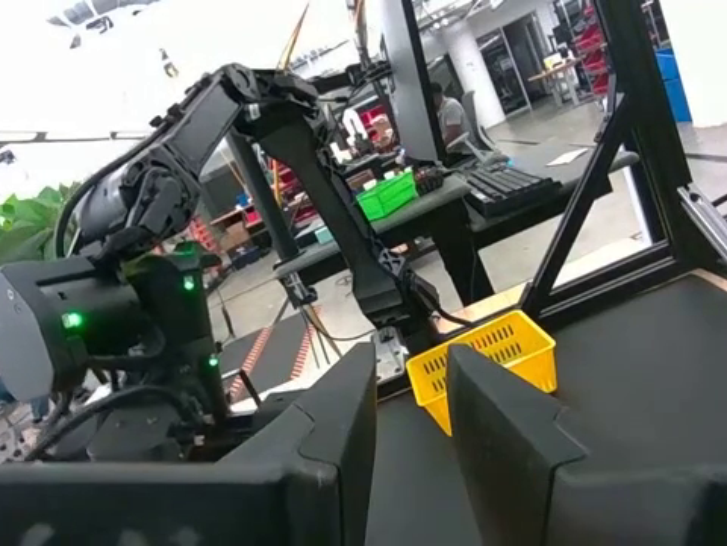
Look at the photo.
Quick one: depth of pixel (627, 389)?
[a] 0.467 m
[b] 1.018 m
Answer: a
Out of pixel (388, 489) and pixel (190, 360), which is closer in?
[a] pixel (190, 360)
[b] pixel (388, 489)
Answer: a
Farther one, pixel (683, 70) or pixel (489, 443)?
[a] pixel (683, 70)
[b] pixel (489, 443)
Answer: a
Is it the case that pixel (486, 93) lies farther from the camera than pixel (697, 449)?
[a] No
[b] Yes
Answer: b
Compute the norm of the vector from pixel (388, 489) to pixel (697, 449).
[a] 0.274 m
[b] 0.487 m
Answer: a
